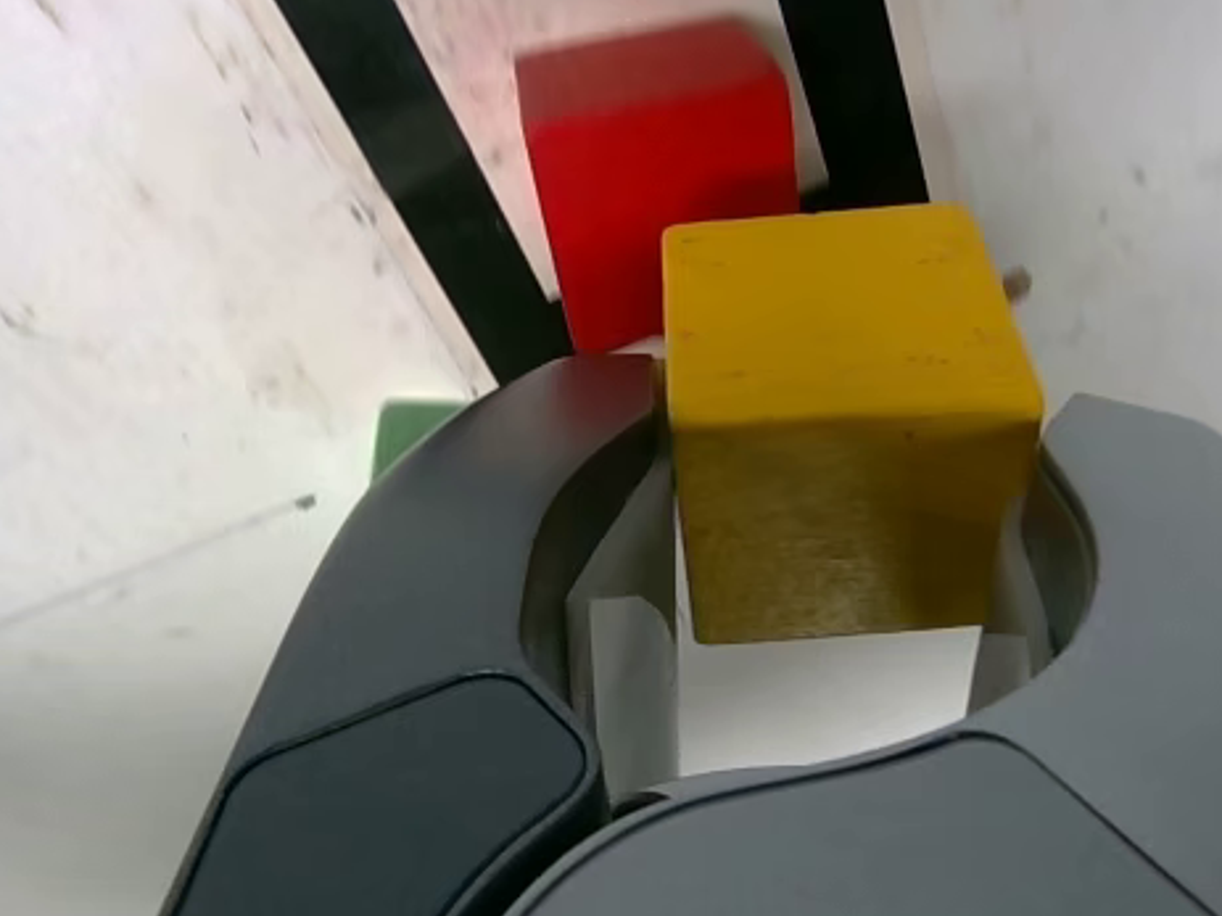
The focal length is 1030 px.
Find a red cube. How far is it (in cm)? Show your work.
Pixel: (655, 128)
Edges: (541, 207), (792, 157)
Size in the image = √((792 - 541)² + (207 - 157)²) = 256 px
True size ≈ 3.9 cm
Depth = focal length · true size / size in the image = 1030 · 3.9 / 256 = 15.7 cm
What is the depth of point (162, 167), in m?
0.18
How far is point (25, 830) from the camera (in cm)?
28.7
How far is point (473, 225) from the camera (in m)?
0.20
